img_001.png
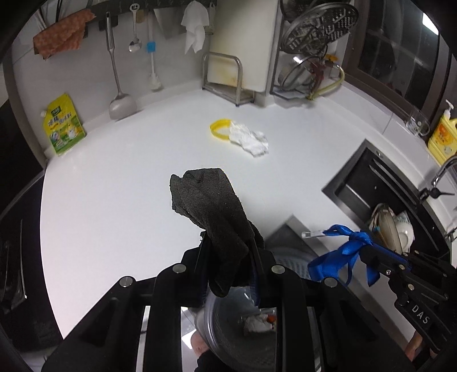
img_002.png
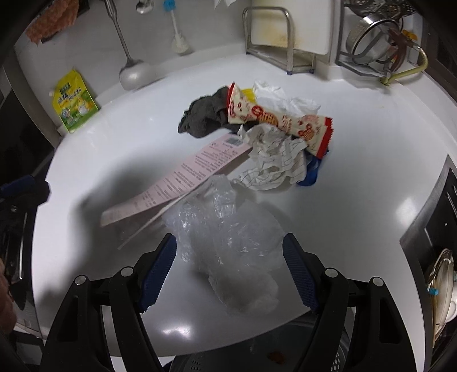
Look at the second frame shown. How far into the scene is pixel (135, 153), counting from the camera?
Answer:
around 23.3 centimeters
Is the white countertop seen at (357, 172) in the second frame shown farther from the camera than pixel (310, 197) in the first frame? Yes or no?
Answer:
no
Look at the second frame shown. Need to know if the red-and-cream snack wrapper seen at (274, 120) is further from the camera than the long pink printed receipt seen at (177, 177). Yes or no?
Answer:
no
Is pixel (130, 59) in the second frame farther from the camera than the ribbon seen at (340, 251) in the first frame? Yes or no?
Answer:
yes
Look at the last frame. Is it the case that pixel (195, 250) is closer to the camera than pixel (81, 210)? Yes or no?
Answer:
yes
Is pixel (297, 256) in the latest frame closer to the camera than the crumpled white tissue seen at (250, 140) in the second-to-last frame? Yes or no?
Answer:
yes
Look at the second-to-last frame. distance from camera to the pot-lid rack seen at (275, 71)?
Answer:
around 45.9 centimeters
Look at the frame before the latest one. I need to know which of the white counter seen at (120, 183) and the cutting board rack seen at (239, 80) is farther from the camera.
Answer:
the cutting board rack
